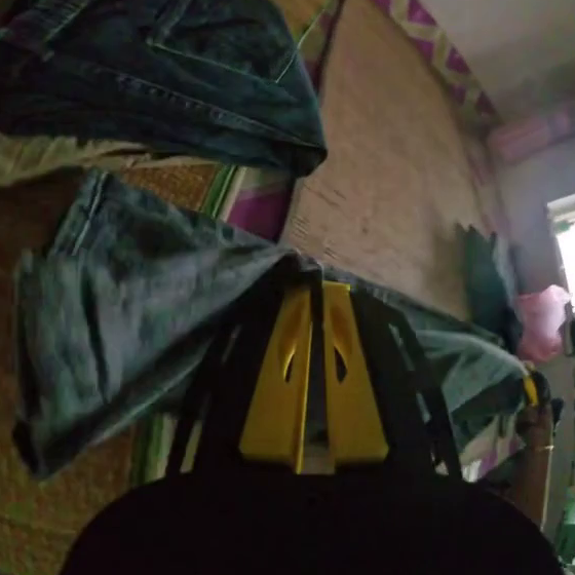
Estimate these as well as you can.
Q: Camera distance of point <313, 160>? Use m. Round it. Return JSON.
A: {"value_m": 0.39}
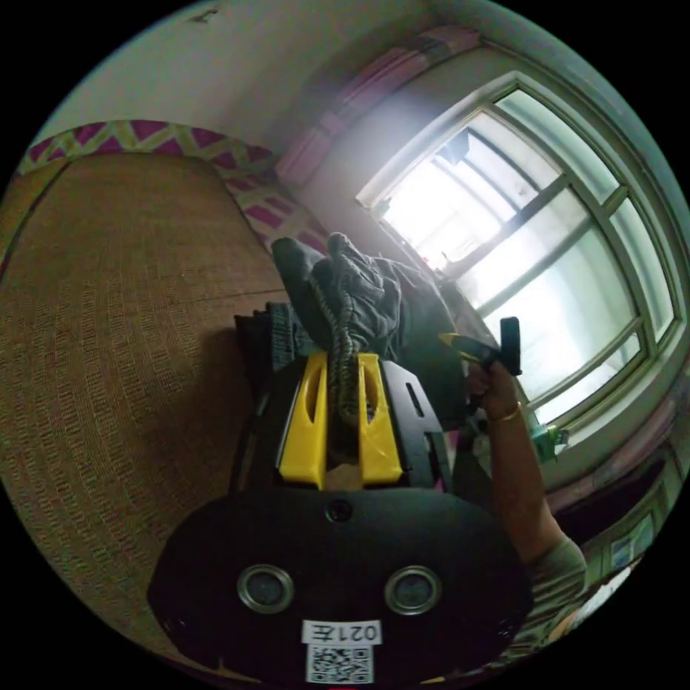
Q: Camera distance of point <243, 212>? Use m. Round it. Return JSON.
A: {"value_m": 0.80}
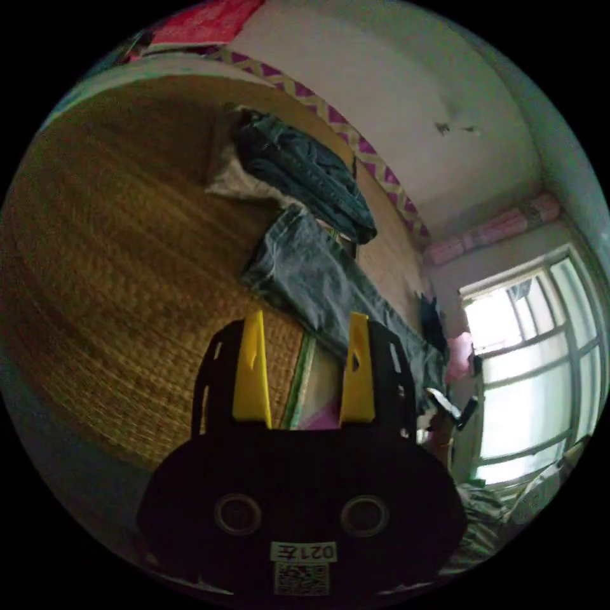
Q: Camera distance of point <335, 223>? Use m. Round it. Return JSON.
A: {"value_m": 0.42}
